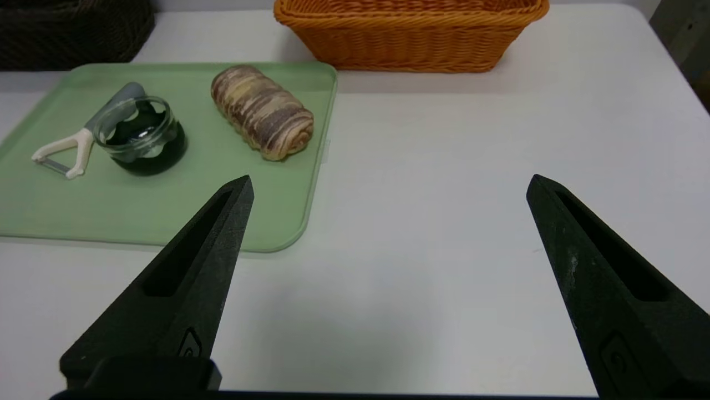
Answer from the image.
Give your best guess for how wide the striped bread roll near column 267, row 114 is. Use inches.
It measures about 2.6in.
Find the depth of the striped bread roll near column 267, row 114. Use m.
That's 0.363m.
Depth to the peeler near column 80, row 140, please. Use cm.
I'd say 40.7cm.
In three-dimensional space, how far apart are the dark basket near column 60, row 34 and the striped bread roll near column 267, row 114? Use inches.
Around 12.7in.
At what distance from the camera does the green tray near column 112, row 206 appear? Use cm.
Roughly 36.0cm from the viewpoint.
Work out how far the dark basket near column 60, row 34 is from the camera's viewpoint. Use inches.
Its depth is about 17.7in.
